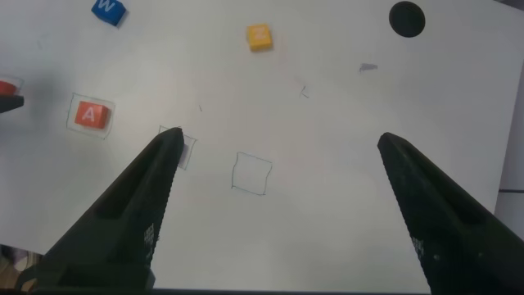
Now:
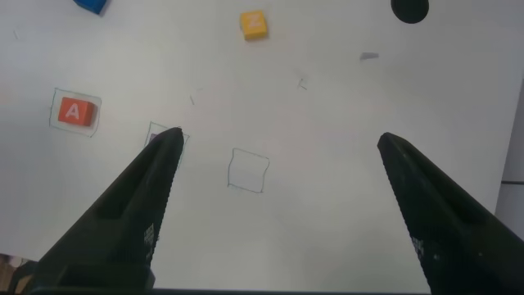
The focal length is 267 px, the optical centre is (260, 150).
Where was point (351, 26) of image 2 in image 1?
[351, 39]
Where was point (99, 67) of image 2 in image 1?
[114, 74]
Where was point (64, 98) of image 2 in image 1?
[81, 102]
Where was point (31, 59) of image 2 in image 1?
[53, 66]
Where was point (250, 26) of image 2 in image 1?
[255, 38]
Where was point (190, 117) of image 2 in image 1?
[197, 122]
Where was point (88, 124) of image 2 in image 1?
[102, 127]
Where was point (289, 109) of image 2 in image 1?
[291, 116]
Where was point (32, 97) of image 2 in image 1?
[51, 100]
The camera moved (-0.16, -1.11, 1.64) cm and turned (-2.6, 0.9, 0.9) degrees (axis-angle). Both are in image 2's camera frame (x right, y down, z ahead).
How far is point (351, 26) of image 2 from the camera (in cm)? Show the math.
In image 1: (351, 39)
Lens distortion: small
With the camera's turn undone = (351, 39) rotated by (2.6, -0.9, -0.9) degrees = (346, 24)
Parallax in x = 346 - 351 = -5 px, too small to triangulate
Estimated depth ≈ 37.2 cm
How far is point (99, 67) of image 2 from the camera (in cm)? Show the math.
In image 1: (114, 74)
Lens distortion: small
With the camera's turn undone = (114, 74) rotated by (2.6, -0.9, -0.9) degrees = (105, 62)
Parallax in x = 105 - 99 = 6 px, too small to triangulate
Estimated depth ≈ 33.4 cm
